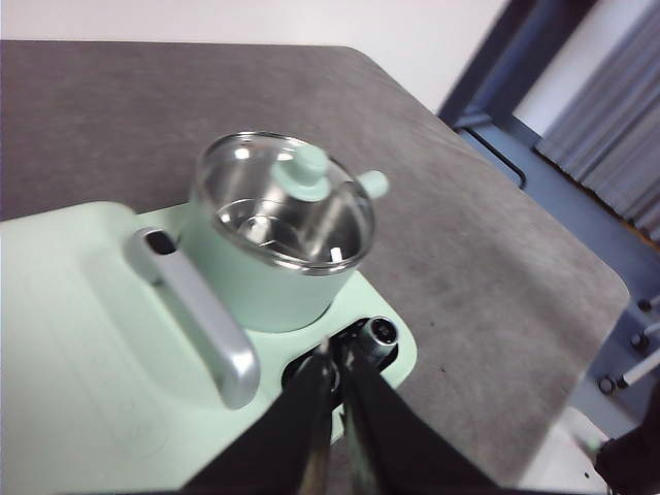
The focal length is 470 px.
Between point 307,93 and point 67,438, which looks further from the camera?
point 307,93

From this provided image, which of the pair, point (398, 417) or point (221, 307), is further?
point (221, 307)

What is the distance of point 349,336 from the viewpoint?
0.428 meters

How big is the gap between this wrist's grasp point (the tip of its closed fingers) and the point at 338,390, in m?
0.247

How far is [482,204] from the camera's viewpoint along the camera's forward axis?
33.02 inches

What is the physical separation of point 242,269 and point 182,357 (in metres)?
0.074

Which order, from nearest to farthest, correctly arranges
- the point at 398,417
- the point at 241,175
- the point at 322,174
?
the point at 398,417 → the point at 322,174 → the point at 241,175

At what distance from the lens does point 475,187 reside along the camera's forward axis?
34.35 inches

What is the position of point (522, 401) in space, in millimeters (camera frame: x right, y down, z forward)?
(213, 178, 544)

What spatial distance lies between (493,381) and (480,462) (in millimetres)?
110

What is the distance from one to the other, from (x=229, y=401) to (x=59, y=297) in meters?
0.132

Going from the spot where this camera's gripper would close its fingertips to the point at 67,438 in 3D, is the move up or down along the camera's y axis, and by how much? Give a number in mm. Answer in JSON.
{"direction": "down", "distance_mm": 75}

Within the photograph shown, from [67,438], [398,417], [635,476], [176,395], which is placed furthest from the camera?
[635,476]

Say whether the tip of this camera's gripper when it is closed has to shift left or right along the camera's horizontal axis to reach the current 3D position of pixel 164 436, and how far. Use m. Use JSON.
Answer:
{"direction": "left", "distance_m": 0.104}

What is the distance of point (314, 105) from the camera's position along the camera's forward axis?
830mm

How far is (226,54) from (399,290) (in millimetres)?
533

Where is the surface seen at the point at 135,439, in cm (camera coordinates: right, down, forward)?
(-11.6, 11.1, 27.1)

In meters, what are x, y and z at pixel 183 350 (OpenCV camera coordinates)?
(-0.105, 0.069, 0.319)

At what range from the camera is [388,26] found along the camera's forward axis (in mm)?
1122

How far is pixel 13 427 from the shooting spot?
252mm

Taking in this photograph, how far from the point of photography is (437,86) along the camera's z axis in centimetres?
141.0

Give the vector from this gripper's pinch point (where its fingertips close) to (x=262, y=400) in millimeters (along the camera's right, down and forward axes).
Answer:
(-52, 73, 193)

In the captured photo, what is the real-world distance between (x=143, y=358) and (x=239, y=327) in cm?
6.5

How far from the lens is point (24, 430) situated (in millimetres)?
253

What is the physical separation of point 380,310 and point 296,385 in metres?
0.377

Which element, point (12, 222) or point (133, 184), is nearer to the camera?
point (12, 222)

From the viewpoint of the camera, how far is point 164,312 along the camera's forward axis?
331 millimetres
